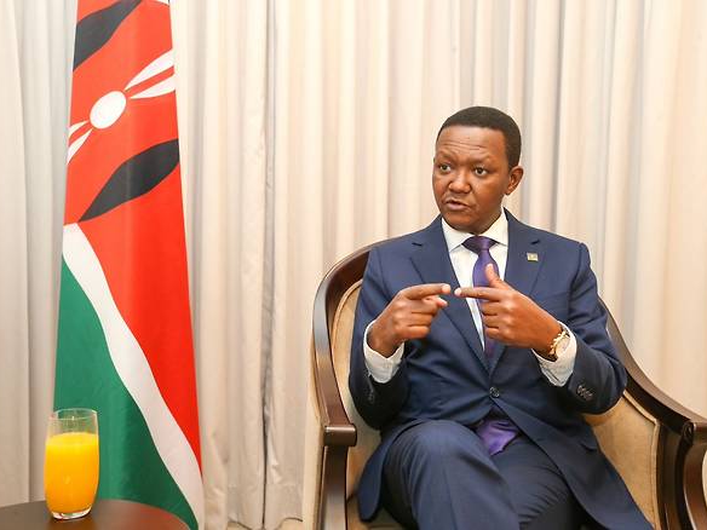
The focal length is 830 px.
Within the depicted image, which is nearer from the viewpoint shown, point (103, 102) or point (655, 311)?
point (103, 102)

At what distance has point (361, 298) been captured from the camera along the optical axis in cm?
203

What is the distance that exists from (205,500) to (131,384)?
0.80 m

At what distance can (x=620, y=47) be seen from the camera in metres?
2.70

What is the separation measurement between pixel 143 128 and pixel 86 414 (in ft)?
2.76

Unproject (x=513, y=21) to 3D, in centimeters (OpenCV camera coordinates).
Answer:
(53, -81, 275)

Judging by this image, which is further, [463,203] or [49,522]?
[463,203]

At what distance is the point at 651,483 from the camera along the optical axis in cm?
189

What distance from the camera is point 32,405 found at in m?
2.55

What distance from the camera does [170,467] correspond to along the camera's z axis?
2.15m

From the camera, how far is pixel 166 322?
7.19 feet

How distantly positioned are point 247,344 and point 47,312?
631mm

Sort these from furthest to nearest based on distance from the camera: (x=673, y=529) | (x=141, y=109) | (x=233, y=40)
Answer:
(x=233, y=40), (x=141, y=109), (x=673, y=529)

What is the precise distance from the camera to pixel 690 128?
8.93 ft

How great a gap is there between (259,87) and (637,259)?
1367 mm

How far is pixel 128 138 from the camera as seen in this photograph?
210 centimetres

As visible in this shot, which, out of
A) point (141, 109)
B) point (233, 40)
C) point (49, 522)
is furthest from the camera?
point (233, 40)

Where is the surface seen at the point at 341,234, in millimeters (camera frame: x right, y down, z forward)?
(-38, -103, 2744)

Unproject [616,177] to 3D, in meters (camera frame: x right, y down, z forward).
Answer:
(0.87, -0.29, 2.74)

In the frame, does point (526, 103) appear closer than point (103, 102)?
No

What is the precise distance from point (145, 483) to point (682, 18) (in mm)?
2184

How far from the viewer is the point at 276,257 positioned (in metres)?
2.71

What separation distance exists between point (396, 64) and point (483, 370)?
128cm
